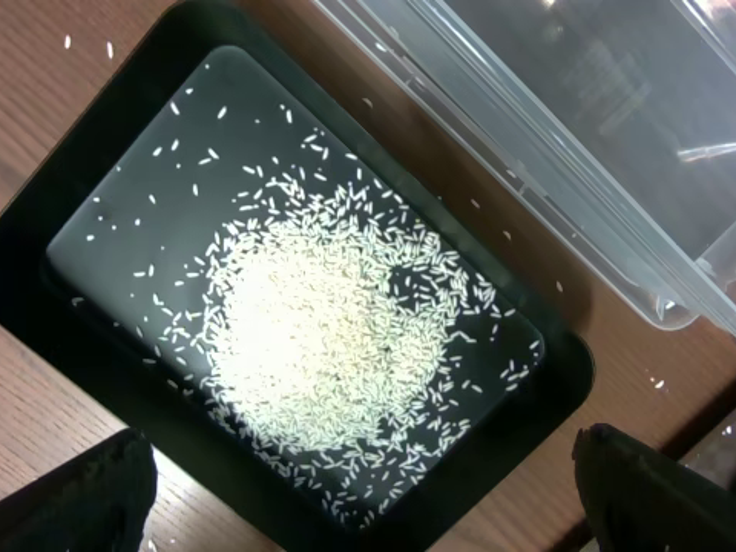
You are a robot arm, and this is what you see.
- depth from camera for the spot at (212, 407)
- 28.4 cm
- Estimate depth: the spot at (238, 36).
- 24.6 cm
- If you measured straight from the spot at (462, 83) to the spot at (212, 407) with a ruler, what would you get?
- 22.4 cm
